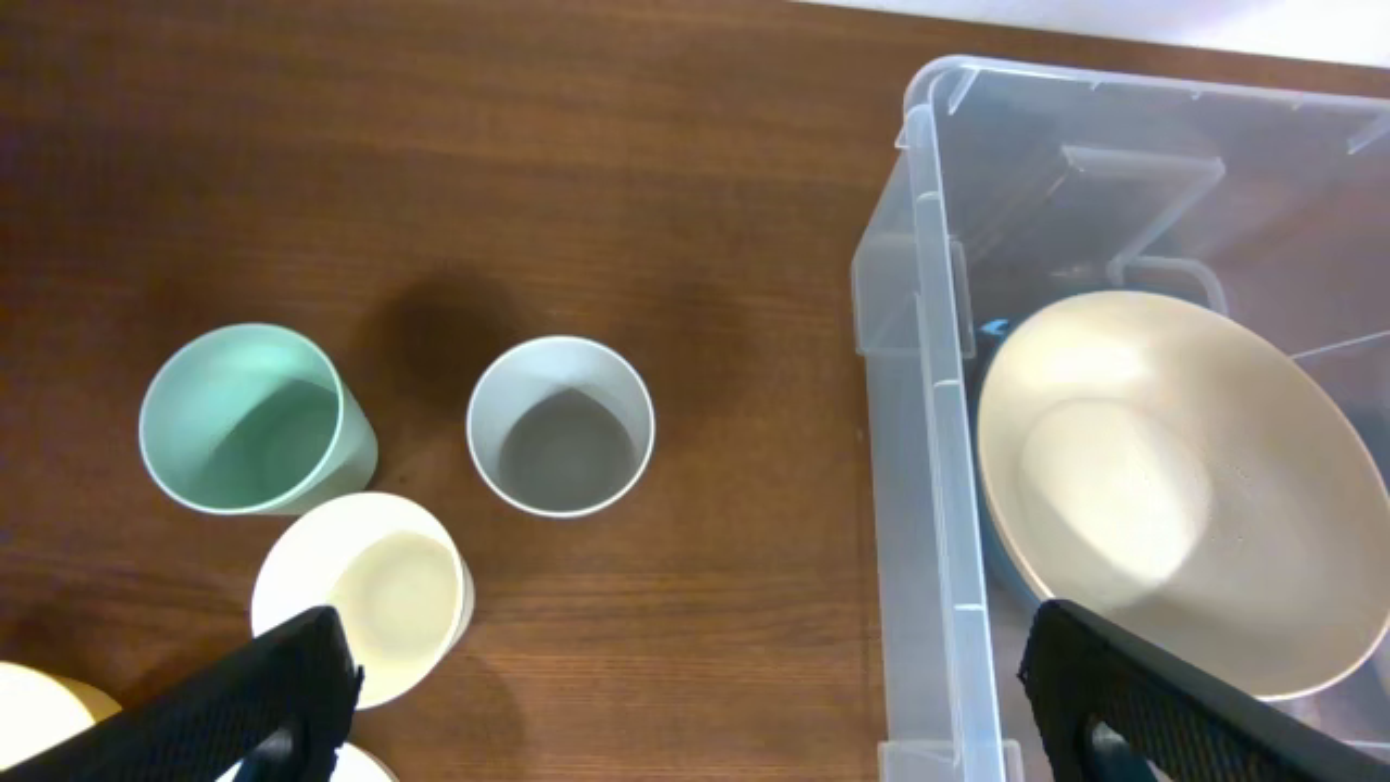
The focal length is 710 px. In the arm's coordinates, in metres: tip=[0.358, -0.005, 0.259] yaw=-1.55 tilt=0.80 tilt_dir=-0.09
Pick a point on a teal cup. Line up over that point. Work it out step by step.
Teal cup: pixel (257, 437)
Where the gripper would land: (632, 639)
Error right in the image ≈ -0.188 m
Error up in the image ≈ 0.092 m
Image right, in the arm's axes = (cos(yaw), sin(yaw)) = (cos(-1.55), sin(-1.55)) = (0.021, -1.000)
Image up, in the arm's axes = (-sin(yaw), cos(yaw)) = (1.000, 0.021)
Move = error right × image right + error up × image up = -0.188 × (0.021, -1.000) + 0.092 × (1.000, 0.021) = (0.088, 0.190) m
Goal = tip + move = (0.358, -0.005) + (0.088, 0.190) = (0.446, 0.185) m
Distance to move = √(0.088² + 0.190²) = 0.209 m
Lined up to begin with (within 0.02 m)? 0.209 ≥ 0.02, so no
